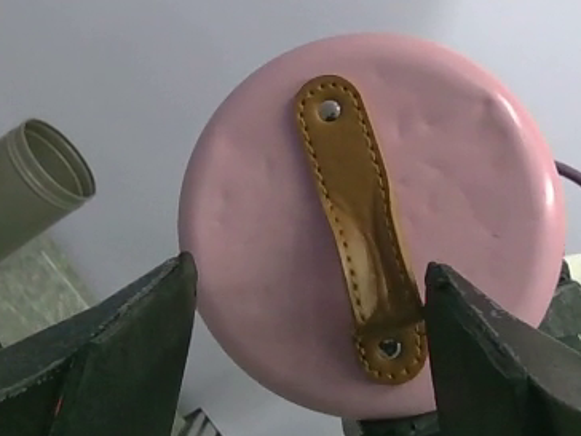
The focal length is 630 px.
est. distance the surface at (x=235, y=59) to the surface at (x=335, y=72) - 729 mm
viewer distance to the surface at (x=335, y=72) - 164 mm
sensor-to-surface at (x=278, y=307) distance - 168 mm
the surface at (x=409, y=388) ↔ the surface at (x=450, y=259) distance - 36 mm
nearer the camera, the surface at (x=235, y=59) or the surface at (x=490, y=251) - the surface at (x=490, y=251)
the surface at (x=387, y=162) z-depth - 160 mm
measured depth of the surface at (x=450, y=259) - 158 mm
